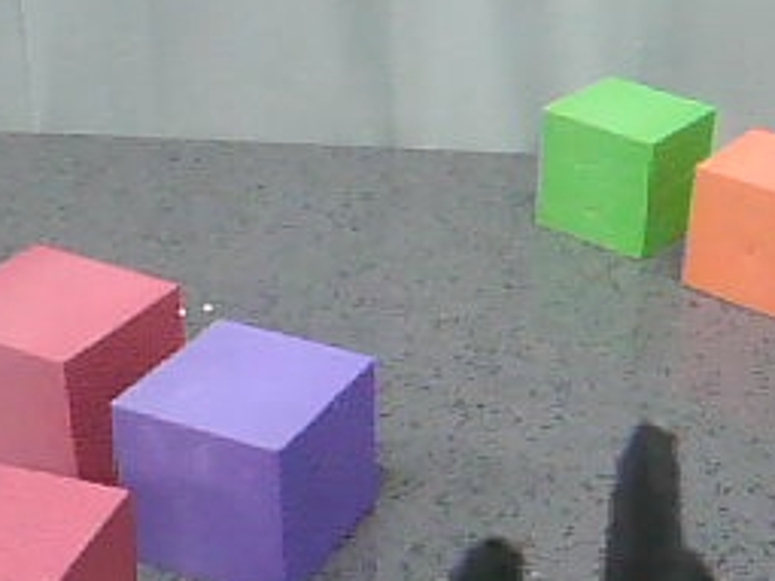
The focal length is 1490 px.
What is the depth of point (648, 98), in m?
0.72
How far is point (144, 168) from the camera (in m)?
0.75
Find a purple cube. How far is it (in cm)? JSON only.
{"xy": [244, 439], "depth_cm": 44.8}
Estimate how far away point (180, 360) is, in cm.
48.5
